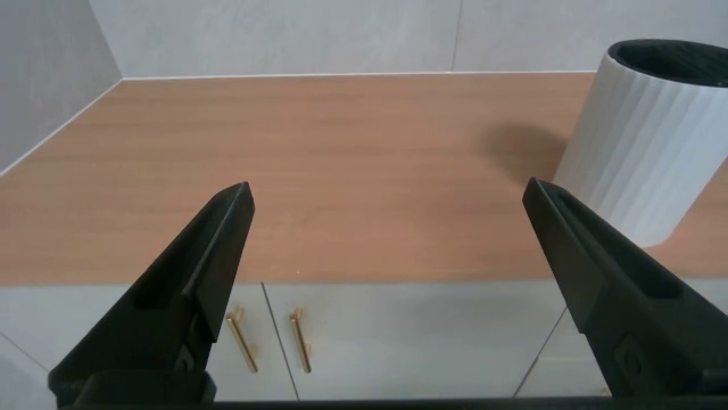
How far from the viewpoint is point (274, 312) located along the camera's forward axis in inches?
18.40

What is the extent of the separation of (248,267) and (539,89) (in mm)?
711

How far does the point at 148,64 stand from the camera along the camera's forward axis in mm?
843

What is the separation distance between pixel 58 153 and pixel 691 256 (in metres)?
0.936

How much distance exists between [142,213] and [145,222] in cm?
2.1

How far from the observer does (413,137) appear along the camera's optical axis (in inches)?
25.13

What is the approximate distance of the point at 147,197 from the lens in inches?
20.64

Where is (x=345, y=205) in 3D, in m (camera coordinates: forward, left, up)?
(0.503, 0.023, 0.001)

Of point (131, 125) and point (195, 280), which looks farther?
point (131, 125)

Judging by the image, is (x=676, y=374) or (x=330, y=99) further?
(x=330, y=99)

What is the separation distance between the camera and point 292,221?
481 mm

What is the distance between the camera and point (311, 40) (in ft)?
2.674

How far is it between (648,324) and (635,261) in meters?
0.021

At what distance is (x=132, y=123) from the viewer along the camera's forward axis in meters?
0.694

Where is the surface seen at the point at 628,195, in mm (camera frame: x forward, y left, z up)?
(399, -292, 12)

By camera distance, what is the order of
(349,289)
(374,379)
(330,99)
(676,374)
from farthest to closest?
1. (330,99)
2. (374,379)
3. (349,289)
4. (676,374)

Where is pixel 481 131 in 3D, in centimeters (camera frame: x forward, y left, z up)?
(65.3, -21.2, 13.3)

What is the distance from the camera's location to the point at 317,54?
83.6 cm

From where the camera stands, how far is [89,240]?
463mm

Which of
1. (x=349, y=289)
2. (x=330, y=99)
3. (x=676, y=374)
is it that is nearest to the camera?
(x=676, y=374)

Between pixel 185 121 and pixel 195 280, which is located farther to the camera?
pixel 185 121

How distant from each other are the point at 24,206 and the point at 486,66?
0.905m

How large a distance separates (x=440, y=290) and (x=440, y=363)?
224mm
